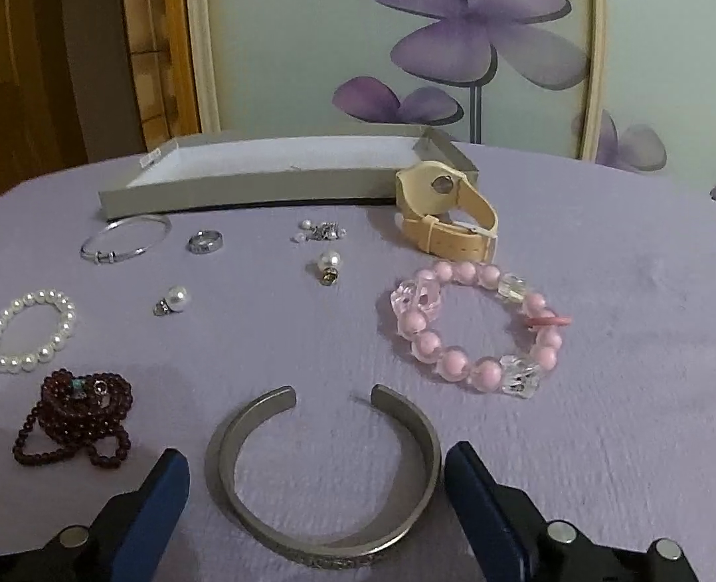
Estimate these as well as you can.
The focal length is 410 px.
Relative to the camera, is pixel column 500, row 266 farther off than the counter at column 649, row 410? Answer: Yes
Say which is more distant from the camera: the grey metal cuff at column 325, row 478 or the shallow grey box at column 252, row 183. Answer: The shallow grey box is farther.
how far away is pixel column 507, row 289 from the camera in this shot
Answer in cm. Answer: I'd estimate 20 centimeters.
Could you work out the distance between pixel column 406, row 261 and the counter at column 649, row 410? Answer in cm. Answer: About 15 centimeters apart.
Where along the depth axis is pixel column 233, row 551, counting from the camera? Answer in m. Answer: The depth is 0.09 meters.
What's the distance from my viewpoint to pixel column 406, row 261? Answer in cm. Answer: I'd estimate 23 centimeters.
